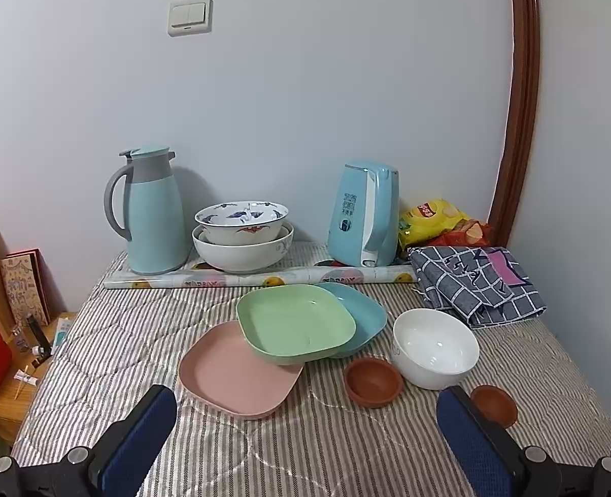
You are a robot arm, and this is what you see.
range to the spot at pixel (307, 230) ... 73.7 cm
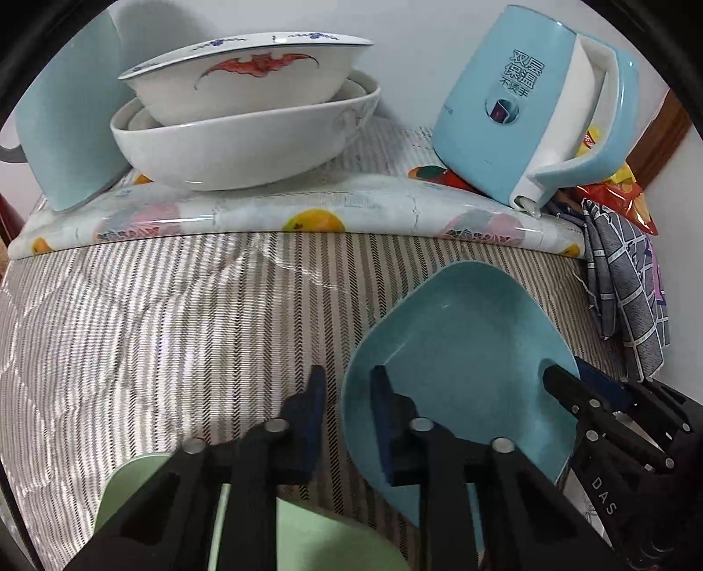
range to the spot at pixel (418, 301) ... 13.4 cm
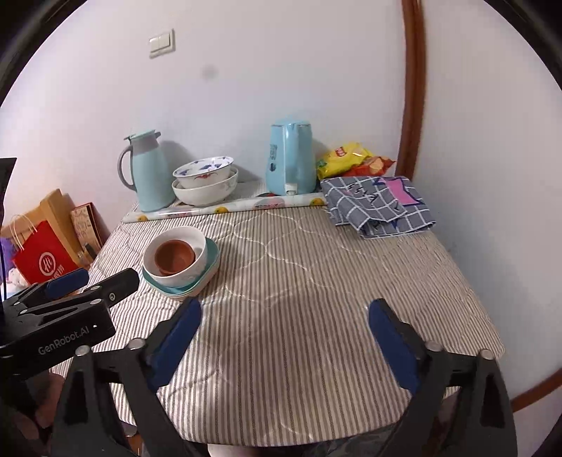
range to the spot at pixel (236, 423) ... 19.2 cm
